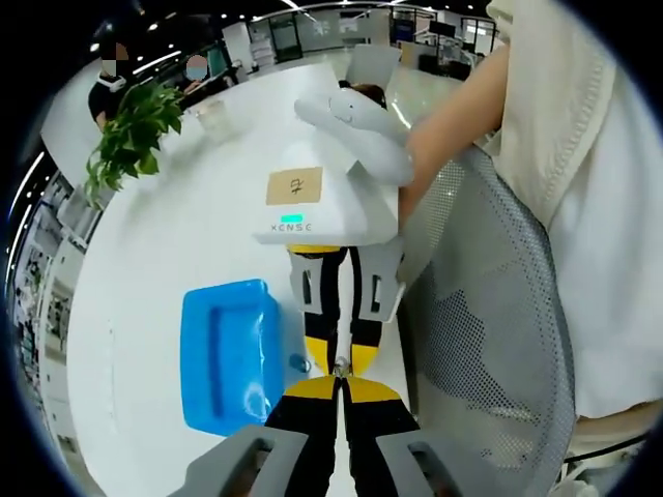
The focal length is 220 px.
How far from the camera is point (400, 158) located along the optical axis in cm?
7.3

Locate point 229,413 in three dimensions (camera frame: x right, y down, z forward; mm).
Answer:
(-141, 176, 199)

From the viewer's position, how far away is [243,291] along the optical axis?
230 mm

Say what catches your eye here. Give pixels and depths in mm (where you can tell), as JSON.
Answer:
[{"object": "blue container", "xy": [233, 351], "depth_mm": 237}, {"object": "potted plant", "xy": [128, 140]}]

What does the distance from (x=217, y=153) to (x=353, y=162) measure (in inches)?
23.30

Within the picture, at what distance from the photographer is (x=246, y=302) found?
9.95 inches

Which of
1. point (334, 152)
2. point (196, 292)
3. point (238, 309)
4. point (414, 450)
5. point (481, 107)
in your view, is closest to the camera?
point (414, 450)

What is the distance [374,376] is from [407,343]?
70 mm

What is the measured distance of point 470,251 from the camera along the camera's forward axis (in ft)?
0.68

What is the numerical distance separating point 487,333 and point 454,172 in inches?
7.14

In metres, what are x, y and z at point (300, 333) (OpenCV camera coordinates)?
(-0.050, 0.074, 0.246)

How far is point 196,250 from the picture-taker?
31.7 centimetres

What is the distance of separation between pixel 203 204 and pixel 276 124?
0.31 m

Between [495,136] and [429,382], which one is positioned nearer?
[495,136]

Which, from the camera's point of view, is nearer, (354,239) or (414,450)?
(414,450)

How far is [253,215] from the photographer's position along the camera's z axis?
33.4 centimetres

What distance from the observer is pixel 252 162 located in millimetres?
409

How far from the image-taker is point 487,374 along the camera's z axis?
17.6cm
